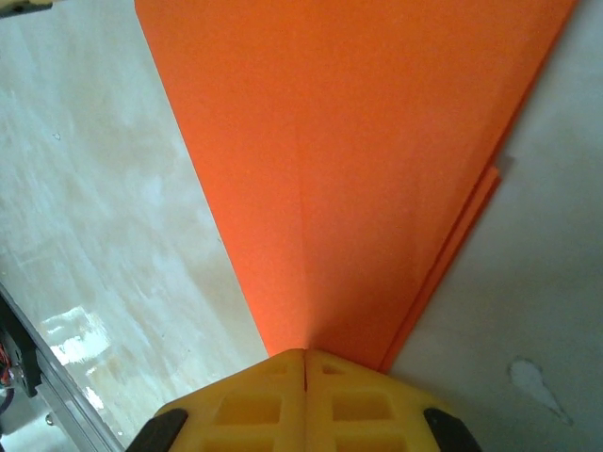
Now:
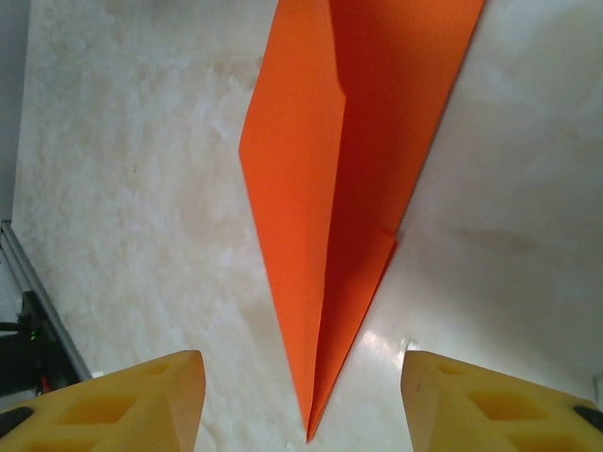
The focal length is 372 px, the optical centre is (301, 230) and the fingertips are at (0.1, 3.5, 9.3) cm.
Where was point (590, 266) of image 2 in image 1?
out of view
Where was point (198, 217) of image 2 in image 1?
[100, 125]
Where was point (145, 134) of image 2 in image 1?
out of view
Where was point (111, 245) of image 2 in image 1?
[8, 174]
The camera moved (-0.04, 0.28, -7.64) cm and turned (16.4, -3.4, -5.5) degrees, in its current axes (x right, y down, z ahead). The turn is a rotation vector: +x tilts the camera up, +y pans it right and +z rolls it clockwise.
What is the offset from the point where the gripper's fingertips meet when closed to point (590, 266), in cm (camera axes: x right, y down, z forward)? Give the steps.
In image 1: out of view, so can't triangulate
Depth by eye ≈ 9.3 cm
Right of the camera = (x − centre x) × depth / focal length = (590 − 301) × 9.3 / 372 = 7.2 cm
Down from the camera = (y − centre y) × depth / focal length = (266 − 230) × 9.3 / 372 = 0.9 cm
Offset = (right, down, depth) − fingertips = (7.2, 0.9, 9.3) − (0.1, 3.5, 9.3) = (7.1, -2.6, 0.0) cm
Between the fingers? no
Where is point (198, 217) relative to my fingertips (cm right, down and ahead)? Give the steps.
In image 1: (100, 125)
Lens distortion: small
Without the rotation = (100, 125) rotated by (-16.4, 3.4, 5.5) degrees = (141, 219)
Disparity in x = 141 − 198 = -57 px
Pixels from centre = 141 − 301 = -160 px
Depth = (focal length × move right − pixels from centre × move ahead) / disparity = (372 × (-0.04) − (-160) × (-7.64)) / (-57) = (-14.88 − 1222.4) / (-57) = -1237.28 / (-57) = 21.7 cm
Right of the camera = (x − centre x) × depth / focal length = (198 − 301) × 21.7 / 372 = -6.0 cm
Down from the camera = (y − centre y) × depth / focal length = (217 − 230) × 21.7 / 372 = -0.8 cm
Offset = (right, down, depth) − fingertips = (-6.0, -0.8, 21.7) − (0.1, 3.5, 9.3) = (-6.1, -4.3, 12.4) cm
Between the fingers? no
